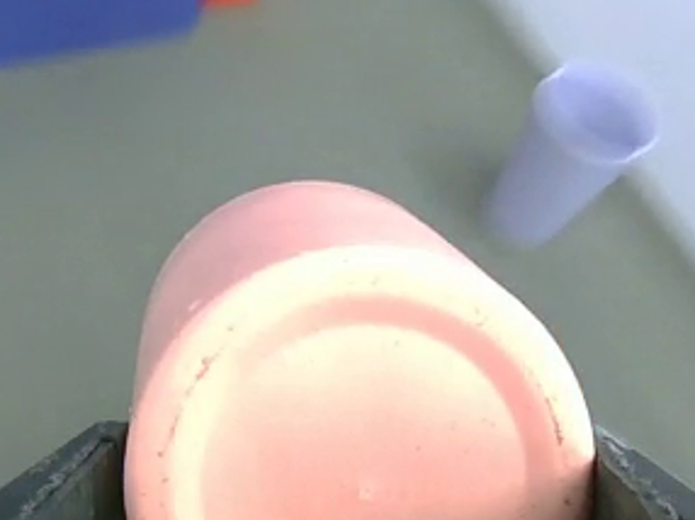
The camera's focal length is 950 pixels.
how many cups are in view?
Two
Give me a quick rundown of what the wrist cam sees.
The gripper has an upturned pink cup between its jaws, with the cup's base facing the camera. Another cup stands upright on a grey surface to the right. Part of something blue and a bit of something orange-red show at the top edge.
What's the distance to the point at (528, 326) from the camera position?
5 inches
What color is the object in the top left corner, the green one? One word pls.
Blue
